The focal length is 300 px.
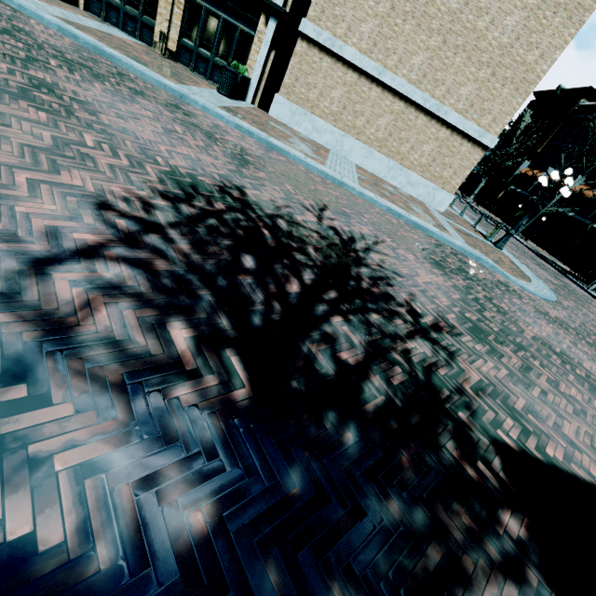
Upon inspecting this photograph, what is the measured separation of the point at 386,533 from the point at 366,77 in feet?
49.0

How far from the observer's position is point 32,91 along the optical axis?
167 inches

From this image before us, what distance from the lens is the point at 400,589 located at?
5.13 ft

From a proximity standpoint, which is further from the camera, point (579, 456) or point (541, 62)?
point (541, 62)

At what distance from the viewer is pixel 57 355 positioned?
66.3 inches

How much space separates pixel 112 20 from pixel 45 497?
17976 mm

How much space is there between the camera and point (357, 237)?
229 inches

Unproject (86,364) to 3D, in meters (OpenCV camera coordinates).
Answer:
(-1.22, 0.38, 1.72)

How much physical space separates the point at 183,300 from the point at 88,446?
1.24 metres

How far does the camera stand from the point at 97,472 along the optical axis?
137cm

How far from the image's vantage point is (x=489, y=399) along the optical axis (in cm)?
343

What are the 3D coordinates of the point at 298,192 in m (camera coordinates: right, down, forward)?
(0.01, -2.27, 6.39)

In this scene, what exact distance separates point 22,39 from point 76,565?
9.03 meters

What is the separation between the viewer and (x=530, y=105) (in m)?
42.0

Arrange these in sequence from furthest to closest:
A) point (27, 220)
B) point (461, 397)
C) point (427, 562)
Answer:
point (461, 397) → point (27, 220) → point (427, 562)

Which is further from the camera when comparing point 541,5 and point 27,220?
point 541,5

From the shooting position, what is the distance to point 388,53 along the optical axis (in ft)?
38.5

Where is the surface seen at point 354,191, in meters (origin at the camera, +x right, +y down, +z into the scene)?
(1.69, -3.19, 8.92)

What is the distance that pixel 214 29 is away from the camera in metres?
12.2

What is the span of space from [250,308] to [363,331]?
1331mm

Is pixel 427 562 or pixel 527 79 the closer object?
pixel 427 562

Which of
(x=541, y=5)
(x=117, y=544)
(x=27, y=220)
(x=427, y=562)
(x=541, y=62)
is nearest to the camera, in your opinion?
(x=117, y=544)

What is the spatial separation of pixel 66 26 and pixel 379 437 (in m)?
12.3
